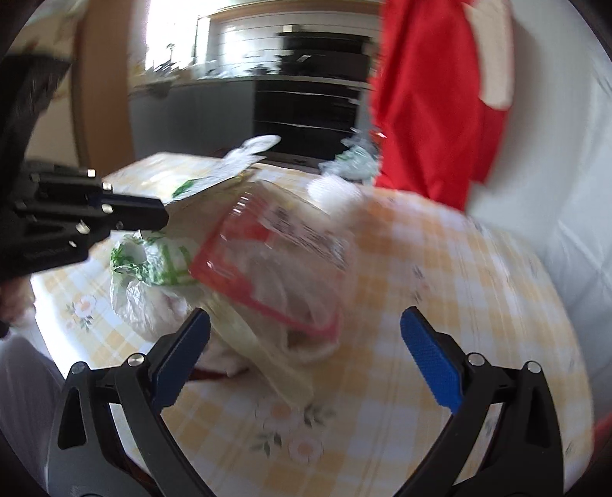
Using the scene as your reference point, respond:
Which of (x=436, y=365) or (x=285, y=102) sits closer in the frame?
(x=436, y=365)

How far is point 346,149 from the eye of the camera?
5.950 feet

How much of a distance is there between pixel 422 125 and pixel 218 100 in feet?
6.572

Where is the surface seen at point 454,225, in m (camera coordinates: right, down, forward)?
(0.305, -0.046, 0.422)

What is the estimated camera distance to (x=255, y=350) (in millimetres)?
166

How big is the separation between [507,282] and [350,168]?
932mm

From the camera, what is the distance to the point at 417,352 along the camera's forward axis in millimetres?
89

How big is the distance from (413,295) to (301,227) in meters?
0.173

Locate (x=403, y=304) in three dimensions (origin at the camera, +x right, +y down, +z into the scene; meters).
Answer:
(0.116, 0.067, 0.260)

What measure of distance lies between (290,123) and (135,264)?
1.963 meters

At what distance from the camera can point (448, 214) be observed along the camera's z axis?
0.448m

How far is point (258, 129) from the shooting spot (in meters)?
1.921

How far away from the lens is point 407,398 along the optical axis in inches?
6.70

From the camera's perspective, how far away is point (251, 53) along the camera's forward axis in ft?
6.279

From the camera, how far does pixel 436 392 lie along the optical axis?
0.067 m

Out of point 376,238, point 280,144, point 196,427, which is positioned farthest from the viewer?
point 280,144

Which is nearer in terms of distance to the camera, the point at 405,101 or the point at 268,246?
the point at 268,246
